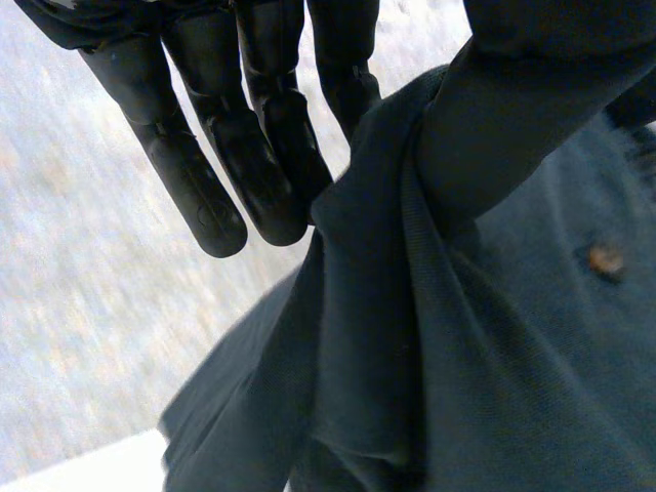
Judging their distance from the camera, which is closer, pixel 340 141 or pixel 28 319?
pixel 28 319

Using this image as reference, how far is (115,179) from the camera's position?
591mm

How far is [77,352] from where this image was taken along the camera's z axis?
575 mm

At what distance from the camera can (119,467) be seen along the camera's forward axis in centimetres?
52.2

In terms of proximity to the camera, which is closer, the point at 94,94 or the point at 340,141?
the point at 94,94

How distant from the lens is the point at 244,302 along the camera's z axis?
0.650 m

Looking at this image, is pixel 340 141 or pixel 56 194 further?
pixel 340 141

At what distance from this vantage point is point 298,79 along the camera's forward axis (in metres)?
0.679

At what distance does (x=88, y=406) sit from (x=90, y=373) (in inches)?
1.88

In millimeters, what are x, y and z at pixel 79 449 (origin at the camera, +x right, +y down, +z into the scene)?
(-361, 289, 576)

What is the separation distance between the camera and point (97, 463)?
0.553m

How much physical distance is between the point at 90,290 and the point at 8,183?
0.180m

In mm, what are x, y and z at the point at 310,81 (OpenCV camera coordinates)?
(-32, -287, 684)

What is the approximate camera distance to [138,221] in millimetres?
601

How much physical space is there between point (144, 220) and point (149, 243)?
3.5 centimetres

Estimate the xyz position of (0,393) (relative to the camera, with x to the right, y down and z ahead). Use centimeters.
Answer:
(-45.0, 19.7, 54.7)

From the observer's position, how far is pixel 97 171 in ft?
1.914

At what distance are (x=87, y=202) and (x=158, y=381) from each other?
28.6cm

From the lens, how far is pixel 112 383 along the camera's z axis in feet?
1.935

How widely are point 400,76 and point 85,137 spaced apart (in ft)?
1.748

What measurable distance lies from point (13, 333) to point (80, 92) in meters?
0.353
